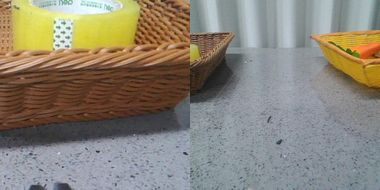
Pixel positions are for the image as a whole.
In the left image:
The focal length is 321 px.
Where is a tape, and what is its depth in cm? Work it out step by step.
Pixel: (76, 21)
Edge pixels: (12, 21), (139, 16)
Size in the image = √((139 - 12)² + (21 - 16)²) = 127 px
True size ≈ 10.6 cm
Distance from the camera = focal length × true size / size in the image = 321 × 10.6 / 127 = 26.8 cm
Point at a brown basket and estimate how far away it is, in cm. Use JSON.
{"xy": [61, 85], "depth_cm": 19.6}
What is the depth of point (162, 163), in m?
0.207
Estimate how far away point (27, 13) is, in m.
0.256
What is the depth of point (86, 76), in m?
0.191
